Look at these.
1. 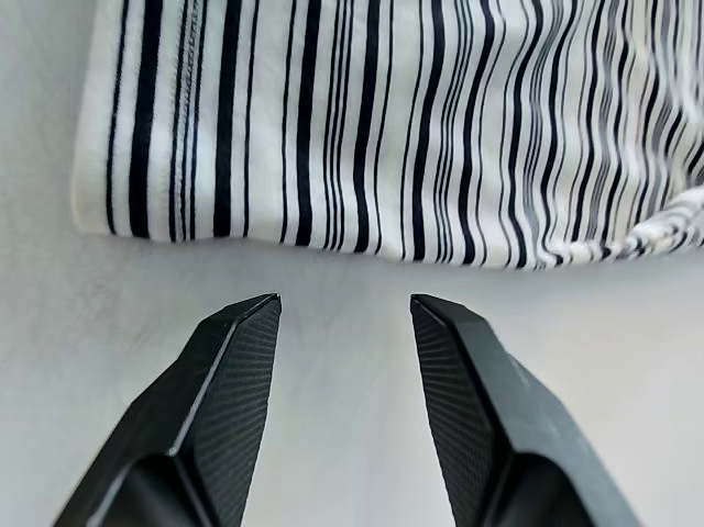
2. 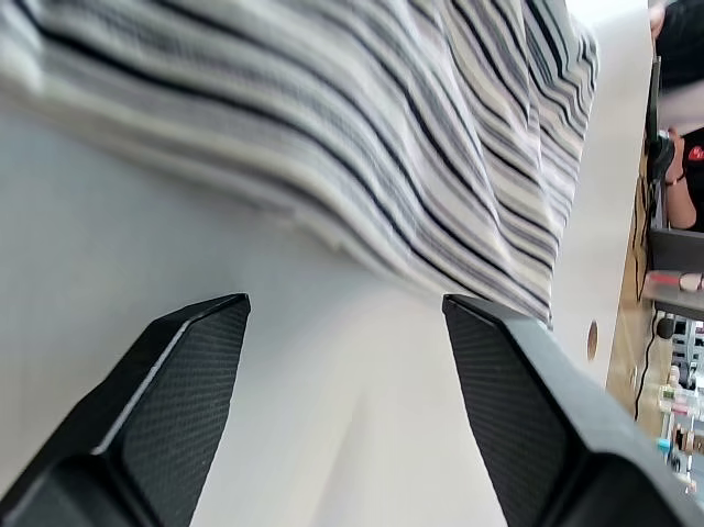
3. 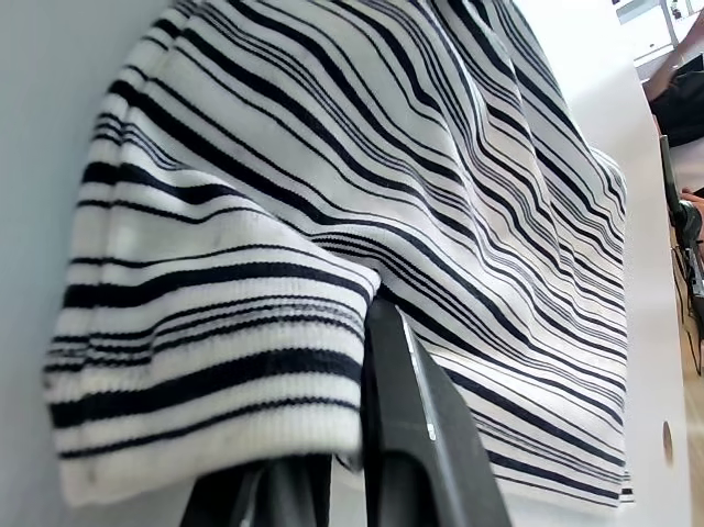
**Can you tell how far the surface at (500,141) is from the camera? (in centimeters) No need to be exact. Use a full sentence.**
Looking through the camera, the surface at (500,141) is about 15 centimeters away.

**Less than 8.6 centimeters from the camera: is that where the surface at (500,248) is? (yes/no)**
no

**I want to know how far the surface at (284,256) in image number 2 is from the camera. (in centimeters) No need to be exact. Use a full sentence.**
The depth of the surface at (284,256) in image number 2 is 11 centimeters.

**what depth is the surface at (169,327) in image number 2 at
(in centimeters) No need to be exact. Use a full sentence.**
The surface at (169,327) in image number 2 lies at roughly 7 centimeters from the camera.

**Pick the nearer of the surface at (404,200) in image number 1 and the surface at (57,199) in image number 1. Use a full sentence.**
Comparing the surface at (404,200) in image number 1 and the surface at (57,199) in image number 1, the smaller distance from the camera belongs to the surface at (57,199) in image number 1.

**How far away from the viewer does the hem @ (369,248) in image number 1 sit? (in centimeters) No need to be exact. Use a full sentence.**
The distance from the camera to the hem @ (369,248) in image number 1 comes out to 11 centimeters.

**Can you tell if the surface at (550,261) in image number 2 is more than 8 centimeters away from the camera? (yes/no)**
yes

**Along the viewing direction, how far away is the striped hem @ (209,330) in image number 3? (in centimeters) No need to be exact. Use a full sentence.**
The z-distance from the camera to the striped hem @ (209,330) in image number 3 is 6 centimeters.

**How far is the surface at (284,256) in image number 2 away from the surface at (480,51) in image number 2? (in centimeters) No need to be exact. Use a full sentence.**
From the surface at (284,256) in image number 2 to the surface at (480,51) in image number 2 it is 13 centimeters.

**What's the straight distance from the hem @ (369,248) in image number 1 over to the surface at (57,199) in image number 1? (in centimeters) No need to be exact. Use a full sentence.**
Between the hem @ (369,248) in image number 1 and the surface at (57,199) in image number 1, the distance is 9 centimeters.

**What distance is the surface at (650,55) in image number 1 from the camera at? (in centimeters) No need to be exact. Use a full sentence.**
The picture puts the surface at (650,55) in image number 1 at a depth of 14 centimeters.

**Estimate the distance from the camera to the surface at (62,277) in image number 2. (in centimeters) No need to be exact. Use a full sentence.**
The surface at (62,277) in image number 2 is at a depth of 8 centimeters.

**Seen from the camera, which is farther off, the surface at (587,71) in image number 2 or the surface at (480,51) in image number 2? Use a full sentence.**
As for the surface at (587,71) in image number 2 and the surface at (480,51) in image number 2, the farther away is the surface at (587,71) in image number 2.

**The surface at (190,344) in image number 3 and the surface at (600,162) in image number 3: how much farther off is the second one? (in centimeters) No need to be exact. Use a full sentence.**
Taking the surface at (190,344) in image number 3 as the reference, the surface at (600,162) in image number 3 is farther away by 13 centimeters.

